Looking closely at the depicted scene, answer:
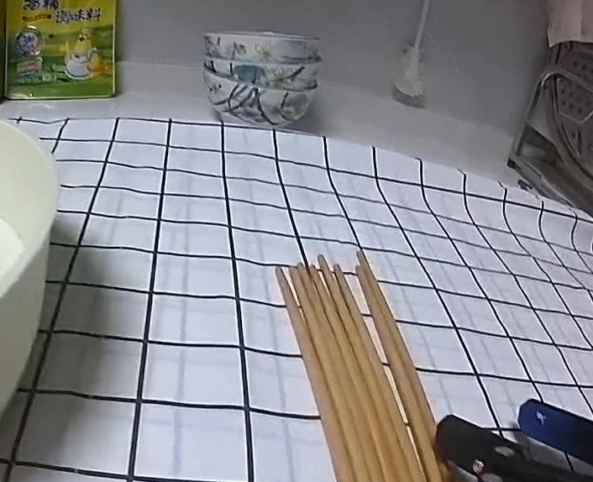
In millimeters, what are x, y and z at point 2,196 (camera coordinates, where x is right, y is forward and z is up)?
(-158, 250, 30)

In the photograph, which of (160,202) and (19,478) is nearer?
(19,478)

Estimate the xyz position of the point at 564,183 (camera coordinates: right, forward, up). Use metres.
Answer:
(0.380, 0.650, 0.097)

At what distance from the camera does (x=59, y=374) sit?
20.4cm

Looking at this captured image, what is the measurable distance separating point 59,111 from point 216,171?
214 millimetres

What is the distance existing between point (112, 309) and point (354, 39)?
48.7cm

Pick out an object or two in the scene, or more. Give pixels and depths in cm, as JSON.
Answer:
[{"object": "checked cloth", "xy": [193, 293], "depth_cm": 27.7}, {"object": "yellow seasoning pouch", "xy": [60, 28], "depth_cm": 50.7}]

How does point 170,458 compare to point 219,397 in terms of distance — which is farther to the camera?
point 219,397

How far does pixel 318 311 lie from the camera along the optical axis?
285mm

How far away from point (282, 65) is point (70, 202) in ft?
0.794

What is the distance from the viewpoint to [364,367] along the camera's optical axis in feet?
0.834

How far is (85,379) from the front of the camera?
0.207m

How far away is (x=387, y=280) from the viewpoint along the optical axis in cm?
34.3

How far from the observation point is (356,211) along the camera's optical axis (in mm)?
417

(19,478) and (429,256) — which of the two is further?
(429,256)

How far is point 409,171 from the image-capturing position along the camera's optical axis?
1.594ft

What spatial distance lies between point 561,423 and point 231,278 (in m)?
0.197

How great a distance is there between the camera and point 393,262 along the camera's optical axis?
0.365m
